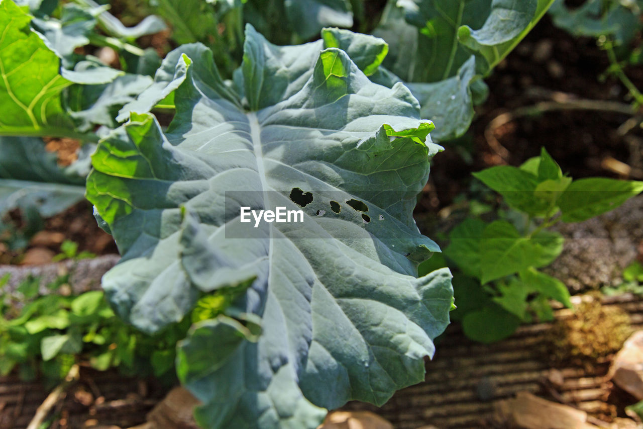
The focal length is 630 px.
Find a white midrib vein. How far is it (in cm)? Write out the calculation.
Position in the image: (261, 171)
Edge pixels: (253, 112), (269, 283)
Size in the image = √((269 − 253)² + (283 − 112)²) = 172 px
Physical size ≈ 13.4 cm
Depth = focal length × physical size ÷ size in the image = 630 × 13.4 ÷ 172 = 49.1 cm
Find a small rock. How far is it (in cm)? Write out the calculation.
Position in the image: (174, 411)
Edge pixels: (148, 426), (197, 399)
Size in the image = √((197 − 148)² + (426 − 399)²) = 56 px
Physical size ≈ 5.1 cm
Depth = focal length × physical size ÷ size in the image = 630 × 5.1 ÷ 56 = 57.4 cm
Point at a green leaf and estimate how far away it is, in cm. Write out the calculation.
Position in the image: (515, 250)
Edge pixels: (481, 254), (562, 244)
Size in the image = √((562 − 481)² + (254 − 244)²) = 82 px
Physical size ≈ 7.0 cm
Depth = focal length × physical size ÷ size in the image = 630 × 7.0 ÷ 82 = 53.8 cm
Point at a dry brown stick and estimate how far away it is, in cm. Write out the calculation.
Position in the image: (548, 108)
Edge pixels: (484, 131), (629, 104)
Size in the image = √((629 − 484)² + (131 − 104)²) = 147 px
Physical size ≈ 18.8 cm
Depth = focal length × physical size ÷ size in the image = 630 × 18.8 ÷ 147 = 80.6 cm
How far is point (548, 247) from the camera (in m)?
0.563
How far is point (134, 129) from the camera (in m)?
0.399
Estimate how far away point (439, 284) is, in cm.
41.7
